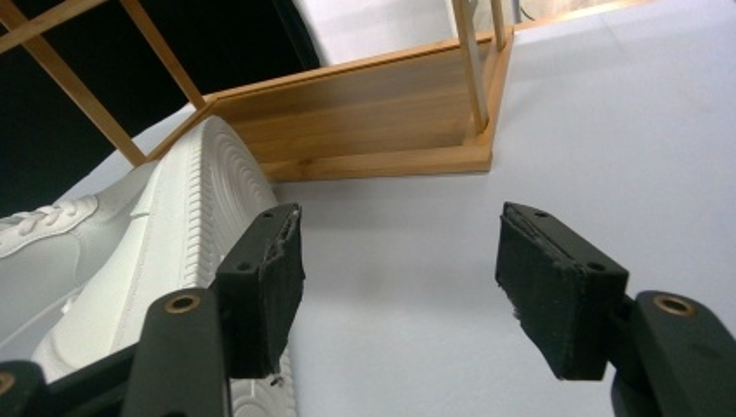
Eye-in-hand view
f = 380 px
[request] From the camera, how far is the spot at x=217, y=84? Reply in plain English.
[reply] About 1625 millimeters from the camera.
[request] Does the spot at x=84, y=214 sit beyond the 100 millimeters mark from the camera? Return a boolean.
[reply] true
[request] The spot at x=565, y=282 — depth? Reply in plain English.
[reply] About 73 millimeters from the camera.
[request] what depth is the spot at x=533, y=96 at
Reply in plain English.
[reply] Estimated at 311 millimeters.
